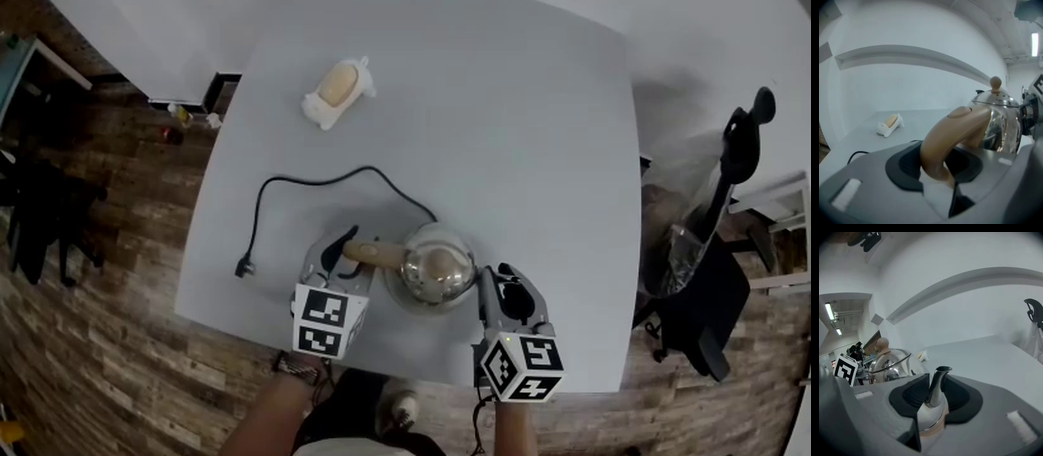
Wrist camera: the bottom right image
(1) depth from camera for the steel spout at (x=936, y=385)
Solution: 10.0 cm.
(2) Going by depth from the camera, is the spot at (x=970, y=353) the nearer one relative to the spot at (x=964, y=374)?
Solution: No.
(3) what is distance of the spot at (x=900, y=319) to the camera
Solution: 112.5 cm.
